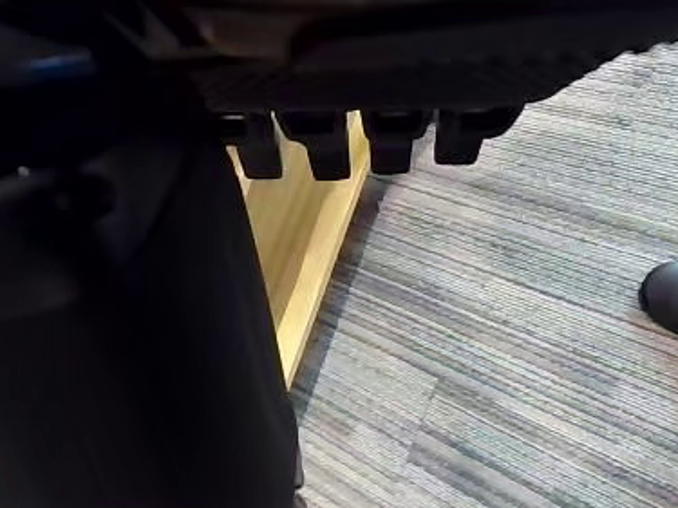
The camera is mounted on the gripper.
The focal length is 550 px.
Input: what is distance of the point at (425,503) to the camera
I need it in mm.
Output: About 589 mm.
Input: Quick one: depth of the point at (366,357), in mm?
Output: Around 639 mm.
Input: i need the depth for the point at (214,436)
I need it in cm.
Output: 5.5 cm, roughly.
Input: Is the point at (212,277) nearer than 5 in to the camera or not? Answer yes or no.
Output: Yes.
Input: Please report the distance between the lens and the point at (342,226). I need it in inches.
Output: Its depth is about 22.5 in.
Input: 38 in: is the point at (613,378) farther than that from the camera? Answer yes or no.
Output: No.
